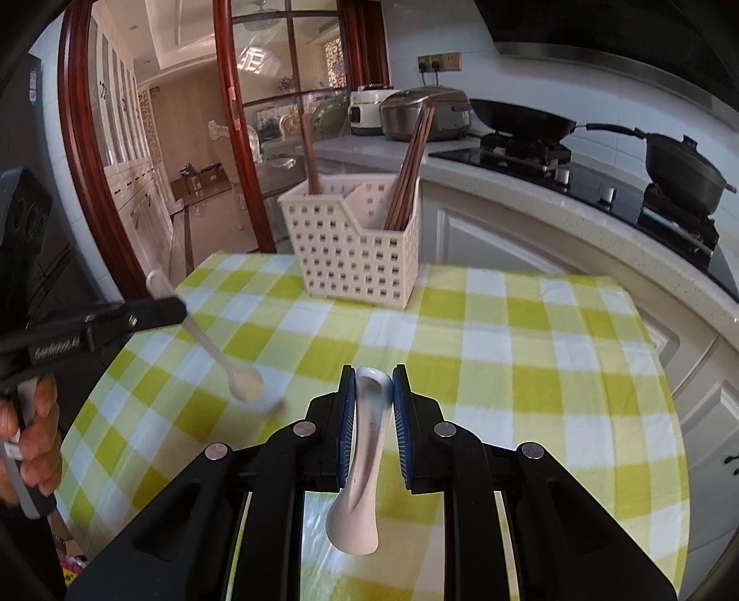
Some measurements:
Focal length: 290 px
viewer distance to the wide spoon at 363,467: 120 mm.
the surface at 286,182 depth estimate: 1365 mm.
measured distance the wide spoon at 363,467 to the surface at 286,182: 1512 mm.
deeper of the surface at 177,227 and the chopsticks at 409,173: The surface at 177,227.
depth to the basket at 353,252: 325 mm.
